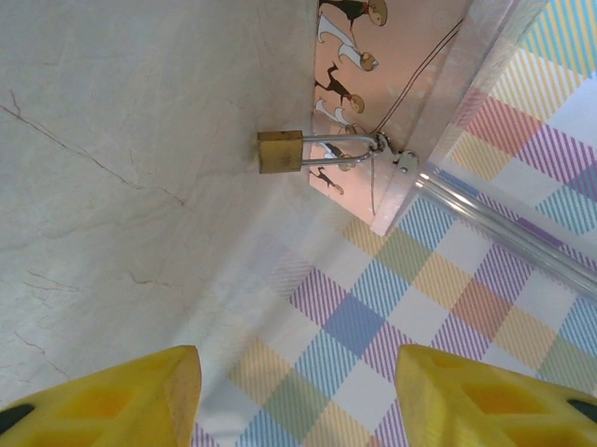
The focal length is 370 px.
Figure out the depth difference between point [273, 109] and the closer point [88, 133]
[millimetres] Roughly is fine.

90 mm

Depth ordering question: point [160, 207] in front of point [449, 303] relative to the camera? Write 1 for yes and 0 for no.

1

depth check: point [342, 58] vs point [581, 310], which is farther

Point [581, 310]

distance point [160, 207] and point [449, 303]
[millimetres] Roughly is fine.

665 mm

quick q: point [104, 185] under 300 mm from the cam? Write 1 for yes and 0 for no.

1

